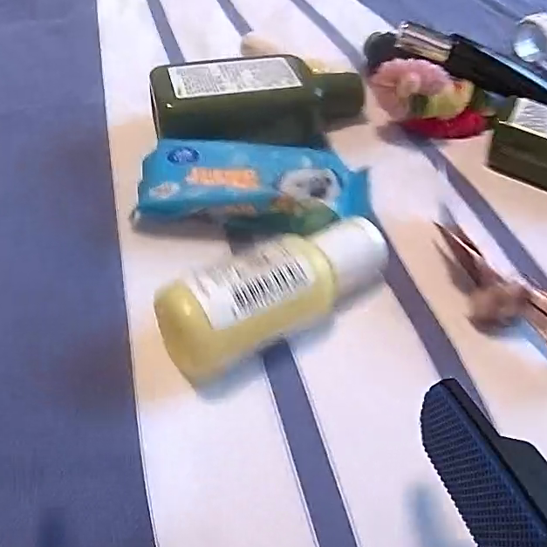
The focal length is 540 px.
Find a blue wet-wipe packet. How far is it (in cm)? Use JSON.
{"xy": [251, 188], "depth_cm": 21.1}
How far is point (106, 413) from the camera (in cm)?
16.1
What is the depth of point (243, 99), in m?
0.239
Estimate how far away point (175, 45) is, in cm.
34.5
